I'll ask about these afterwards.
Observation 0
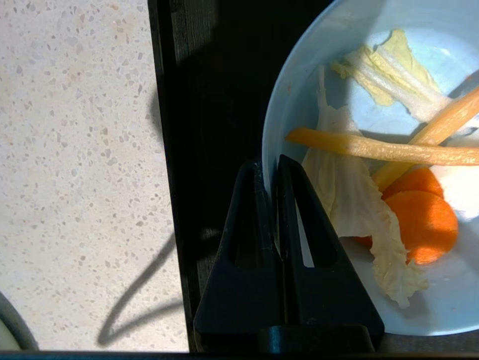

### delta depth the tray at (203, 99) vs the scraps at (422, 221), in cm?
5 cm

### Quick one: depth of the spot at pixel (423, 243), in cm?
12 cm

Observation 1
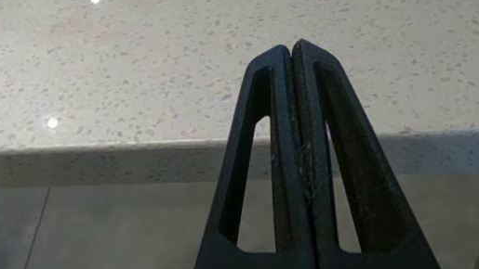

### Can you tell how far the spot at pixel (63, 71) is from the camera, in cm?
36 cm

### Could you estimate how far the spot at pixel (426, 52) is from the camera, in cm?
33 cm

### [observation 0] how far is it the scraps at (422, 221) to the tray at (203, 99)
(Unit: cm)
12 cm

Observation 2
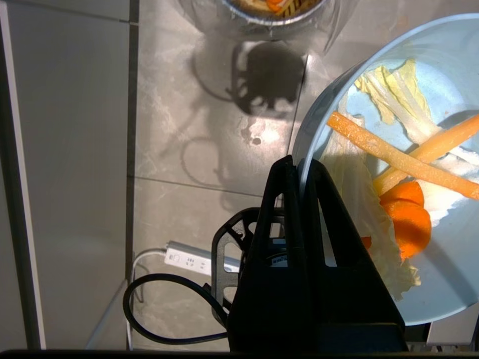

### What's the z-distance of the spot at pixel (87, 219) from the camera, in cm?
58 cm

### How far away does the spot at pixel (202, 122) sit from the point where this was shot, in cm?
78 cm

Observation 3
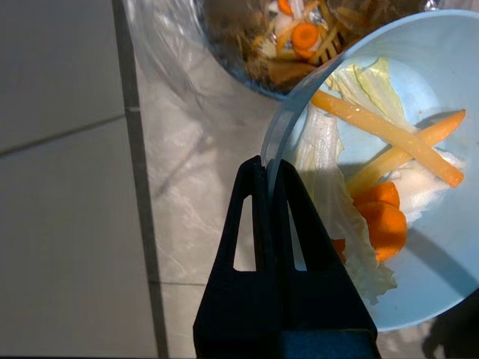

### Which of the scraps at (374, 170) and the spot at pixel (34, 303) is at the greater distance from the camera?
the spot at pixel (34, 303)

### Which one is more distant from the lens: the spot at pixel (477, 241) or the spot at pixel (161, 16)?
the spot at pixel (161, 16)

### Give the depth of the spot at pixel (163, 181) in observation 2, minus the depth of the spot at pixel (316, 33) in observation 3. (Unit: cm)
39 cm

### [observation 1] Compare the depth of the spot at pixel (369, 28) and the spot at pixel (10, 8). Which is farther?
the spot at pixel (10, 8)

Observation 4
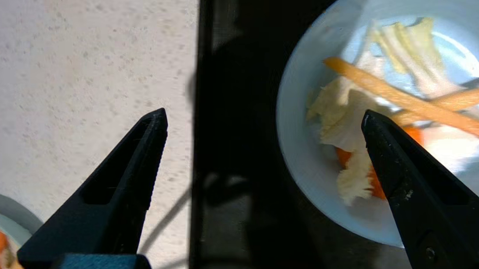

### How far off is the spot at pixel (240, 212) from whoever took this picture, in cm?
21 cm

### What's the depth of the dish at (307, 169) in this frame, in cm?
14 cm

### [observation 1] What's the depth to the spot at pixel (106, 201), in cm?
126 cm

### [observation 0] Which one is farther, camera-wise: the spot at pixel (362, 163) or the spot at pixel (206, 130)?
the spot at pixel (206, 130)

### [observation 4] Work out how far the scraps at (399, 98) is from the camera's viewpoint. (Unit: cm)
14 cm

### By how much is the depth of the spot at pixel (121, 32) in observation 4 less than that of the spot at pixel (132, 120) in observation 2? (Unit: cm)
58 cm

